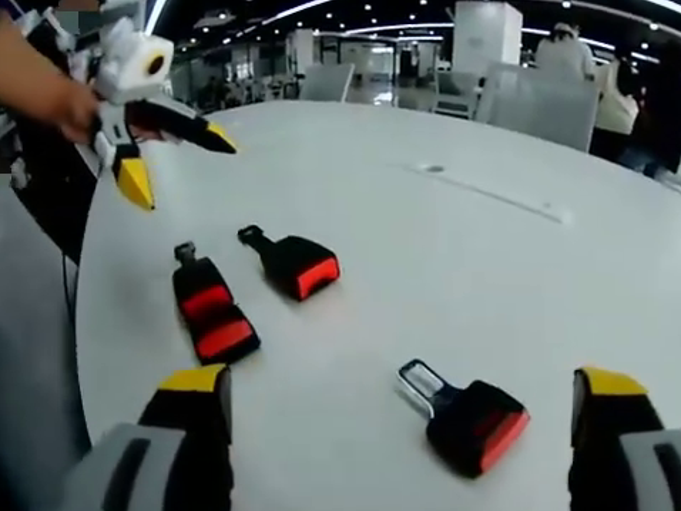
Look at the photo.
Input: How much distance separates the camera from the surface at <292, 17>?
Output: approx. 5582 mm
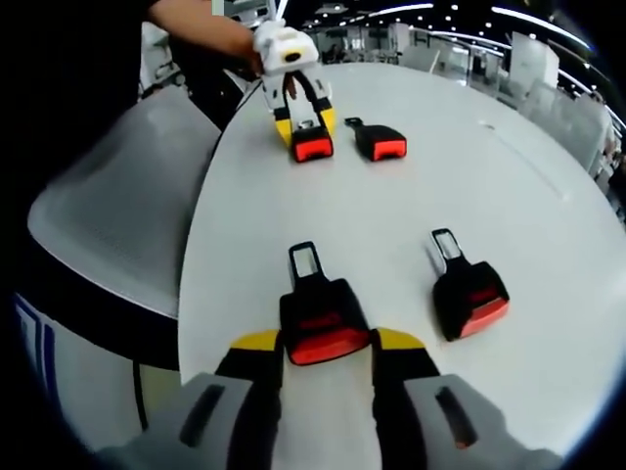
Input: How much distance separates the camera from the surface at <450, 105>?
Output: approx. 406 mm
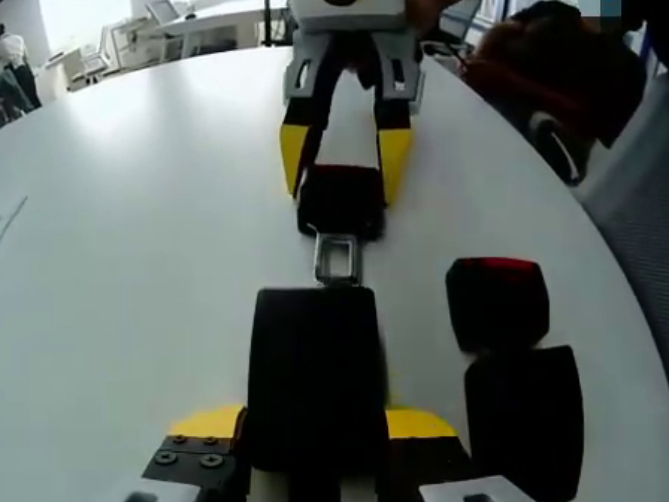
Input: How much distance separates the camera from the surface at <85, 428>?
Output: approx. 102 mm
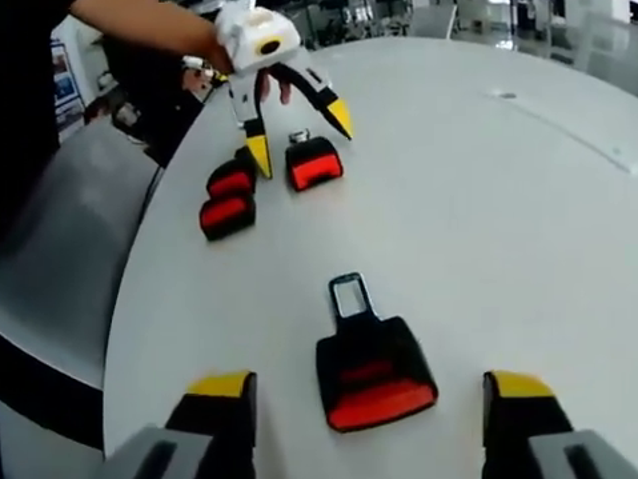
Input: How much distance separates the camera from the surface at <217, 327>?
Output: approx. 185 mm
